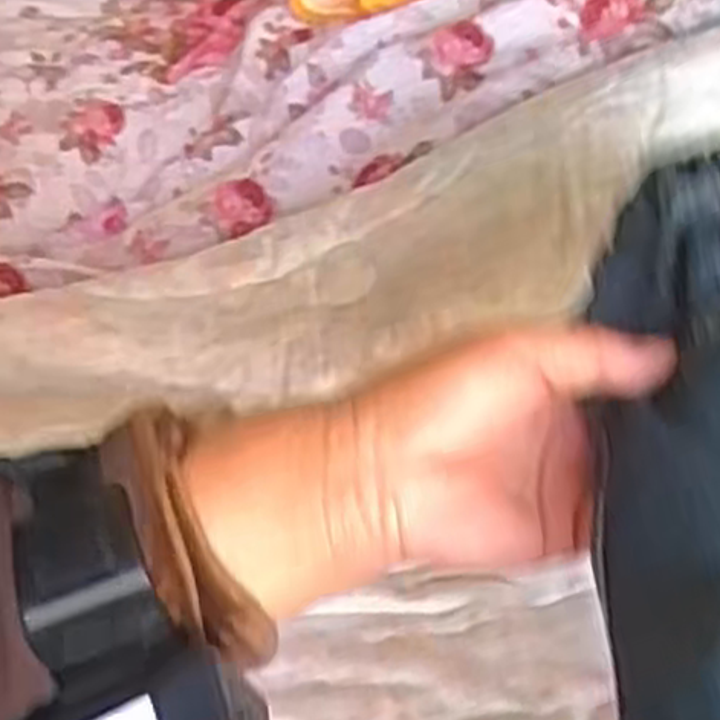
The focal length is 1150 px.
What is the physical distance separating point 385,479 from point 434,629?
0.32 meters

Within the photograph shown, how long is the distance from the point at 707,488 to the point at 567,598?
35.6 cm

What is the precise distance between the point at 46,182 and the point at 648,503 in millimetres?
681

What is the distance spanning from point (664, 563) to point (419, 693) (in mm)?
341

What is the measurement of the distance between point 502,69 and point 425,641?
0.38 metres

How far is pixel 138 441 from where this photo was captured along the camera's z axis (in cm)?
34.2

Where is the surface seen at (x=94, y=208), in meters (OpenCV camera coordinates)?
(-0.201, -0.115, 0.888)

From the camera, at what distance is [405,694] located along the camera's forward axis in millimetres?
614

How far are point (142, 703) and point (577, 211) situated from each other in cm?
43.0

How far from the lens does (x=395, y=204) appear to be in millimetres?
729

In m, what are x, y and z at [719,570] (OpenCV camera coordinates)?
(0.090, 0.053, 0.284)

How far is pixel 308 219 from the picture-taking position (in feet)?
2.47

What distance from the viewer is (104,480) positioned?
0.34m

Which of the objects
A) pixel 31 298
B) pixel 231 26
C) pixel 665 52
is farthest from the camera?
pixel 231 26

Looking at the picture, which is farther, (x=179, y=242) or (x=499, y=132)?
(x=179, y=242)

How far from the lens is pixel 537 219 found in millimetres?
658

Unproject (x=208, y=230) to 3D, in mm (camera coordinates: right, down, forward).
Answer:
(-107, -92, 826)

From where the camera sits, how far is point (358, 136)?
2.683ft

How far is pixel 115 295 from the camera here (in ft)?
2.55

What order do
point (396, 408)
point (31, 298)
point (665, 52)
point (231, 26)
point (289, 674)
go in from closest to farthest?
point (396, 408), point (289, 674), point (665, 52), point (31, 298), point (231, 26)

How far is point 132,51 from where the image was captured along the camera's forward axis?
1.02m

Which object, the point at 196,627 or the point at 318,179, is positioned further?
the point at 318,179

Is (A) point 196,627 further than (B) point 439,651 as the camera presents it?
No
